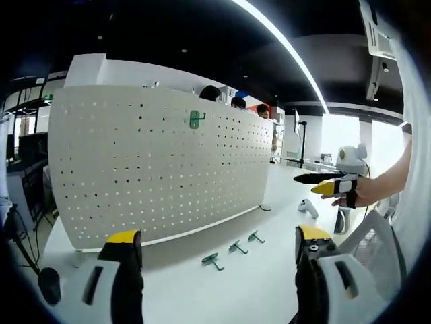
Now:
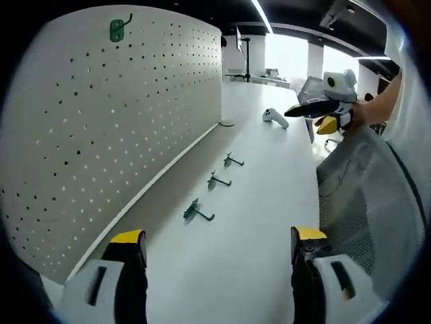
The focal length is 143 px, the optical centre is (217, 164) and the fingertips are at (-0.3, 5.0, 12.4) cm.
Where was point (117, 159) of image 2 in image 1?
[163, 199]
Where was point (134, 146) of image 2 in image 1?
[179, 196]
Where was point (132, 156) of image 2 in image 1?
[175, 202]
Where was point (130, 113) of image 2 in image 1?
[185, 172]
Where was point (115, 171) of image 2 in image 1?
[159, 206]
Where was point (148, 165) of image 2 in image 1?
[185, 214]
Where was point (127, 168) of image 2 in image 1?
[168, 209]
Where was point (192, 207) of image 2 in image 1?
[211, 257]
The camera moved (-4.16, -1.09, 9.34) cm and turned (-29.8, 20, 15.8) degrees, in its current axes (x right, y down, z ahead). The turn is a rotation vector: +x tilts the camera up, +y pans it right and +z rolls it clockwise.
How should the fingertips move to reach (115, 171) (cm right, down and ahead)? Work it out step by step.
Same point in image 1: (159, 206)
Lens distortion: too large to triangulate
Depth by eye ≈ 19.9 cm
Right of the camera ≈ -17.5 cm
Down from the camera ≈ 1.1 cm
From the fingertips = (right, down, depth) - fingertips = (-17.5, 1.1, 19.9) - (-0.3, 5.0, 12.4) = (-17.2, -3.9, 7.5) cm
If I closed now, would that point be between the fingertips? no
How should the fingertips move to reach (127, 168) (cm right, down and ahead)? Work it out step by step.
Same point in image 1: (168, 209)
Lens distortion: too large to triangulate
Depth by eye ≈ 22.4 cm
Right of the camera ≈ -16.5 cm
Down from the camera ≈ 0.7 cm
From the fingertips = (right, down, depth) - fingertips = (-16.5, 0.7, 22.4) - (-0.3, 5.0, 12.4) = (-16.2, -4.3, 10.0) cm
If I closed now, would that point be between the fingertips? no
